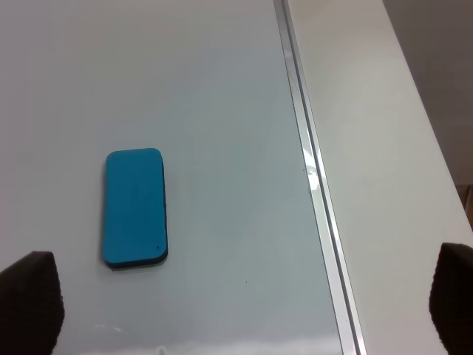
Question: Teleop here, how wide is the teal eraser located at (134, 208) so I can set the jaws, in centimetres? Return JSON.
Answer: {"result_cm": 5.1}

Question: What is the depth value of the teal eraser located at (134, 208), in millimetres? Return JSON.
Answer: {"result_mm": 382}

